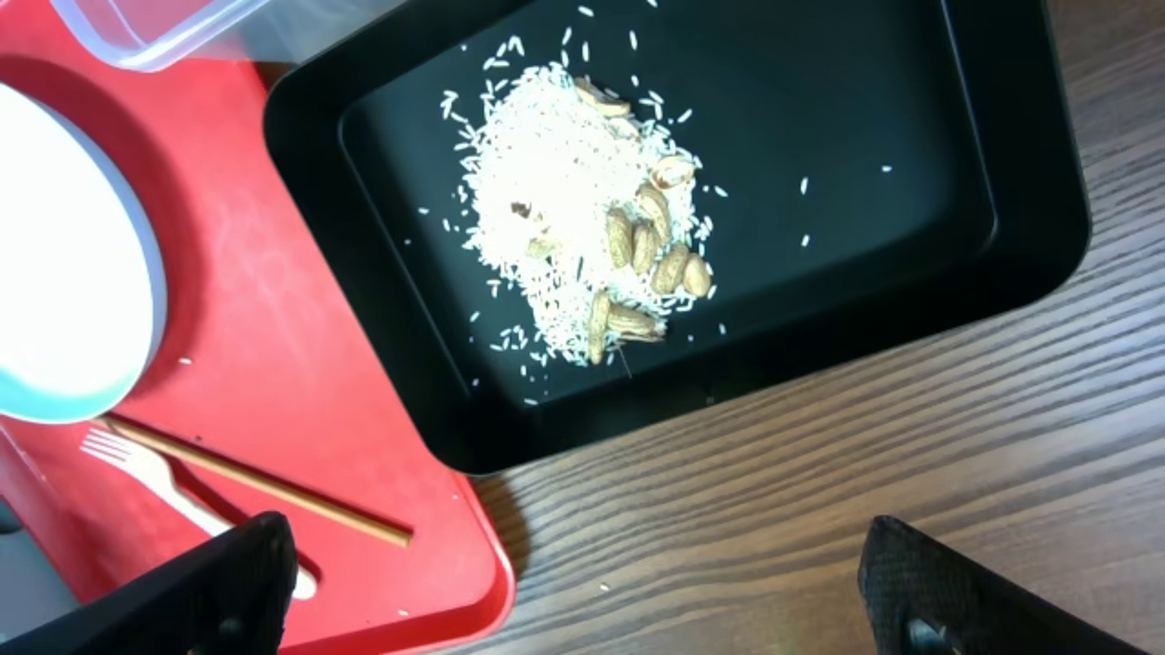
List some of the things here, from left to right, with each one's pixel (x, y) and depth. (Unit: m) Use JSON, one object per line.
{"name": "white bowl", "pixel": [82, 281], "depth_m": 0.317}
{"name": "white fork", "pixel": [150, 468], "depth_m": 0.347}
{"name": "wooden chopstick", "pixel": [159, 443], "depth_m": 0.343}
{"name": "red tray", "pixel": [263, 361], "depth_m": 0.318}
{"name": "white rice pile", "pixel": [547, 171], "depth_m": 0.256}
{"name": "peanut", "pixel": [601, 308], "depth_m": 0.266}
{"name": "peanut", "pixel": [619, 226], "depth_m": 0.249}
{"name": "peanut", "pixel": [621, 319], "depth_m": 0.267}
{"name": "peanut", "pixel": [645, 250], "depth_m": 0.256}
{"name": "peanut", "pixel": [650, 199], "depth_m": 0.250}
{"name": "peanut", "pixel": [667, 277], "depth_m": 0.260}
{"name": "peanut", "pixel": [696, 279], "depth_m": 0.262}
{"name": "black tray", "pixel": [894, 171], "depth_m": 0.239}

